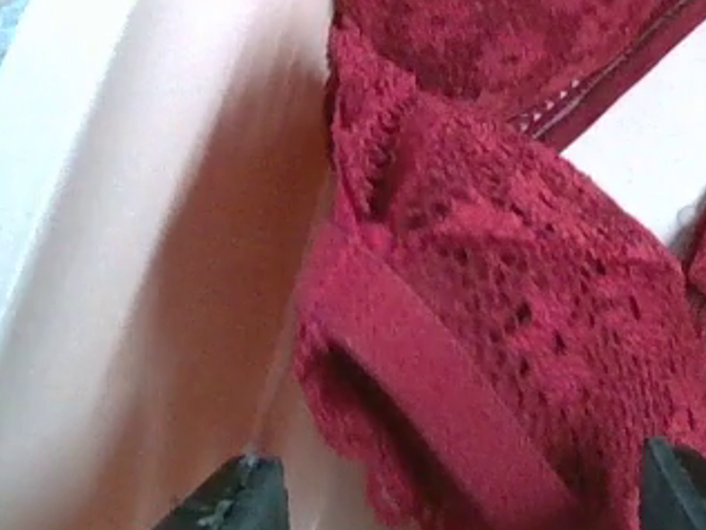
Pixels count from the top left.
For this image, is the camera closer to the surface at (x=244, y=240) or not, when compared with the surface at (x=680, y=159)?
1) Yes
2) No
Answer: 1
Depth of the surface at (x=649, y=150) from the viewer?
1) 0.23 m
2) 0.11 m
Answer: 1
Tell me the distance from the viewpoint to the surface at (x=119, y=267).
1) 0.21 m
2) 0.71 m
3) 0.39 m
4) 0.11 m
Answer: 4
